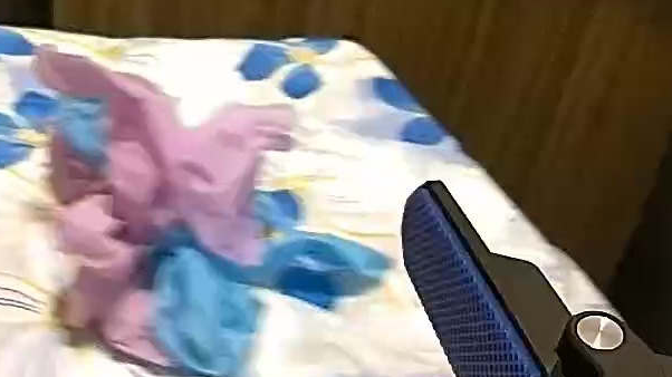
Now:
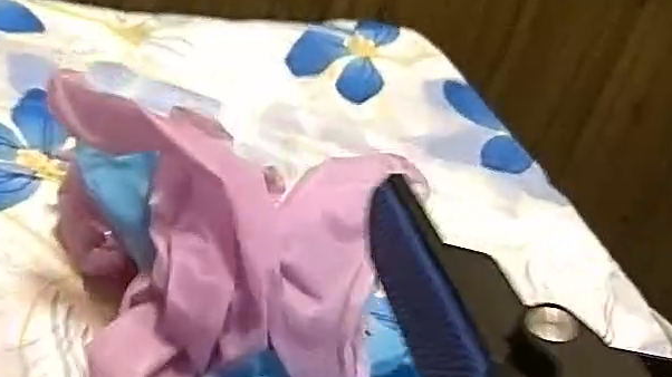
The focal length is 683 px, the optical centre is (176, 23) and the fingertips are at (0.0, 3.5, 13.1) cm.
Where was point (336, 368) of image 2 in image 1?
[231, 232]
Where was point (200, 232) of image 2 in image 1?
[133, 138]
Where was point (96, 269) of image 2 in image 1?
[72, 193]
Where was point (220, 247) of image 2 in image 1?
[145, 145]
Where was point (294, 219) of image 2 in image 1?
[201, 135]
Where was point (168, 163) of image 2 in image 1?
[112, 98]
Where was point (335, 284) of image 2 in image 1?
[224, 174]
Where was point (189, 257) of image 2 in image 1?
[126, 155]
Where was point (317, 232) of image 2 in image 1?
[212, 142]
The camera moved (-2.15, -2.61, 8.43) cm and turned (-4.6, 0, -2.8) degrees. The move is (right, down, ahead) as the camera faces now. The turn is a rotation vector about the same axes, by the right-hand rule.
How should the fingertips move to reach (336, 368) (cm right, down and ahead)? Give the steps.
In image 1: (231, 232)
Lens distortion: too large to triangulate
Estimated depth ≈ 14.2 cm
Right of the camera ≈ 3.8 cm
Down from the camera ≈ 8.1 cm
From the fingertips = (right, down, depth) - fingertips = (3.8, 8.1, 14.2) - (0.0, 3.5, 13.1) = (3.8, 4.6, 1.1) cm
If I closed now, would that point be between the fingertips? no
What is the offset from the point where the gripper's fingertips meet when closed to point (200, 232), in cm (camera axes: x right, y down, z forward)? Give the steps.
In image 1: (133, 138)
Lens distortion: small
Without the rotation = (133, 138) rotated by (4.6, 0, 2.8) degrees = (129, 80)
Shift in y = 80 - 232 = -152 px
Pixels from centre = 80 - 23 = 57 px
Depth = (focal length · move down - pixels from centre · move ahead) / shift = (683 · (-2.61) - 57 · 8.43) / (-152) = (-1782.63 - 480.51) / (-152) = -2263.14 / (-152) = 14.9 cm
Right of the camera = (x - centre x) · depth / focal length = (200 - 176) · 14.9 / 683 = 0.5 cm
Down from the camera = (y - centre y) · depth / focal length = (232 - 23) · 14.9 / 683 = 4.6 cm
From the fingertips = (right, down, depth) - fingertips = (0.5, 4.6, 14.9) - (0.0, 3.5, 13.1) = (0.5, 1.1, 1.8) cm
If I closed now, would that point be between the fingertips? maybe
